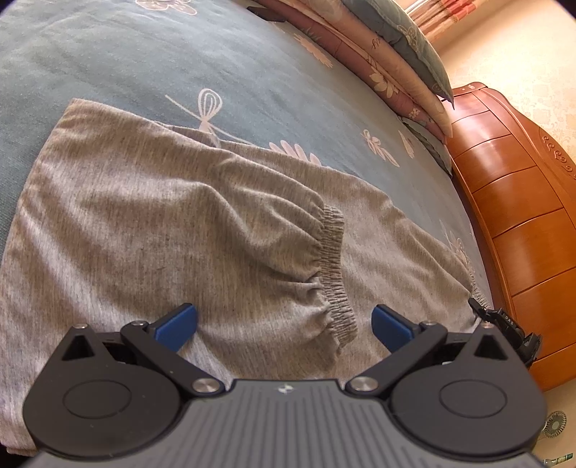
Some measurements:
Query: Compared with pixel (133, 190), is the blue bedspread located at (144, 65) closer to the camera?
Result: no
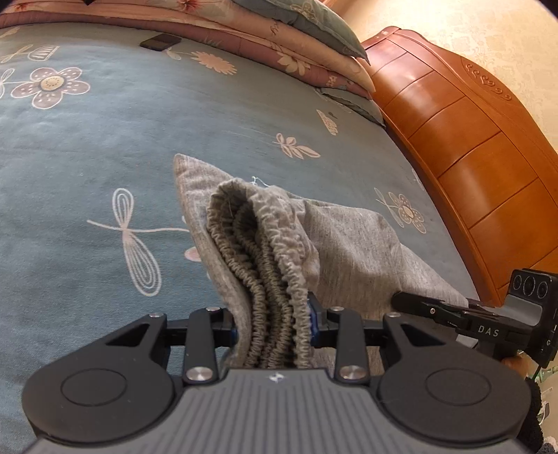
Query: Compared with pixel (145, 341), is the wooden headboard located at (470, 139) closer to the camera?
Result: no
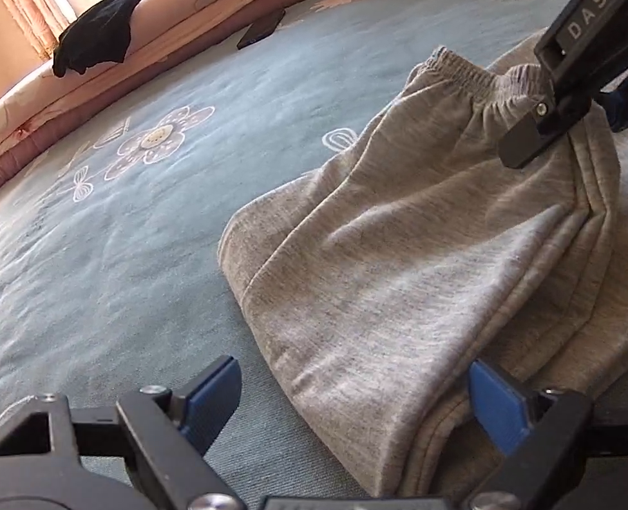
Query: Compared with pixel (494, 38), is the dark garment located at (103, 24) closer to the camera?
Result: no
